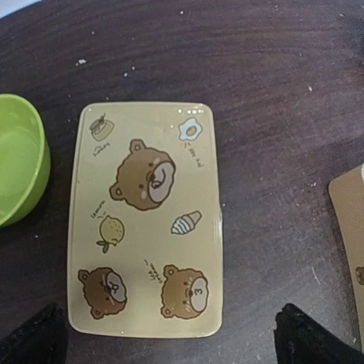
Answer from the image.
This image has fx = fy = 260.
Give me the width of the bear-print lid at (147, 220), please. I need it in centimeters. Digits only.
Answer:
11.6
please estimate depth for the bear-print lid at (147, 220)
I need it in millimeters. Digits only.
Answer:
189
